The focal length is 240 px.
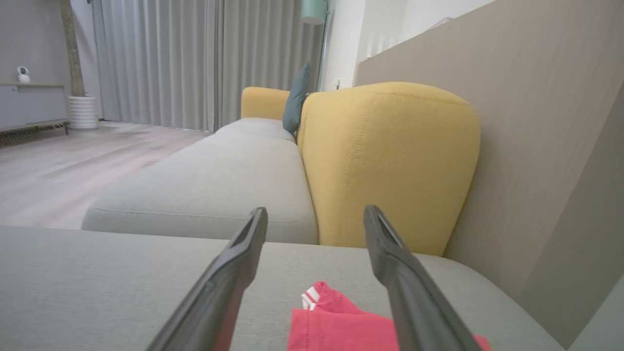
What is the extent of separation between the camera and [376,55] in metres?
1.295

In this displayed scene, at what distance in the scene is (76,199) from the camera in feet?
3.938

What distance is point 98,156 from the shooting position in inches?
74.42

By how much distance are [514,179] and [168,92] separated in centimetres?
399.4

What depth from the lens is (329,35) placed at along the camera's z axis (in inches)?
113.53

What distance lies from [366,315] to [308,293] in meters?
0.070

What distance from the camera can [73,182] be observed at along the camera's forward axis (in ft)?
4.521

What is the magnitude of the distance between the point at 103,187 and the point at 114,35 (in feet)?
9.590

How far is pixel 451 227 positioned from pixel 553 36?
0.403 meters

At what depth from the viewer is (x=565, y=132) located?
369 millimetres

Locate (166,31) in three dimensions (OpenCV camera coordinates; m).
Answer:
(-1.890, -2.132, 3.045)

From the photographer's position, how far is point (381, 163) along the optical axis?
487 mm

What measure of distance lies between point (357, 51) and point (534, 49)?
1381 millimetres

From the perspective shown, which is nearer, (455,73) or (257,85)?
(455,73)

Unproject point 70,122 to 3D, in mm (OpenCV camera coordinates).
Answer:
(-2664, -810, 2542)

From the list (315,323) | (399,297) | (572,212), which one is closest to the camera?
(399,297)

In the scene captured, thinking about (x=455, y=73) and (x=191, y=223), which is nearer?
(x=191, y=223)

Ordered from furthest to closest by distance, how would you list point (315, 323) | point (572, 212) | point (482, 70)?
point (482, 70), point (572, 212), point (315, 323)

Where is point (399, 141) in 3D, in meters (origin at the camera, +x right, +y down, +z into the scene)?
(0.173, -0.107, 0.474)

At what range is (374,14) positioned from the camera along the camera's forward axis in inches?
60.14

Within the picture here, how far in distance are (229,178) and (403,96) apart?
503mm

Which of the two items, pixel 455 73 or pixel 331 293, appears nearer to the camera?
pixel 331 293

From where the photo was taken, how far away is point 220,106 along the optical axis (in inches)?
136.04
